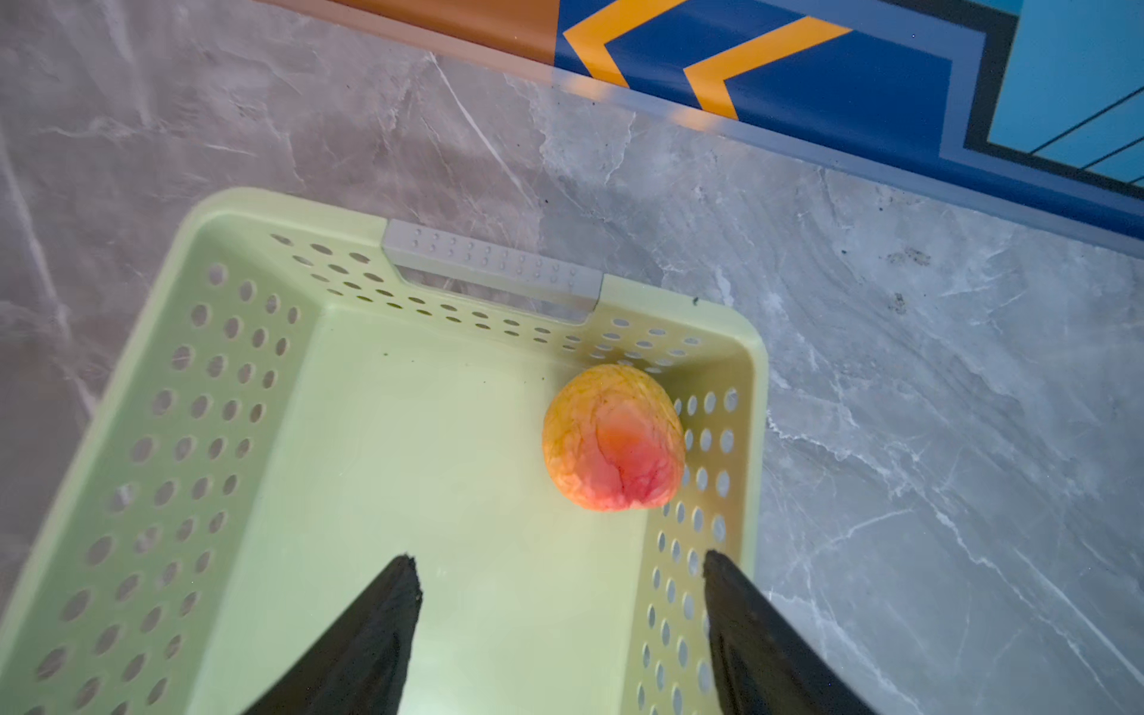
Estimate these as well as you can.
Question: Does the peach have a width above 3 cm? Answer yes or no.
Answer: yes

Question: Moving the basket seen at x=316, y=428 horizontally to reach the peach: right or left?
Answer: right

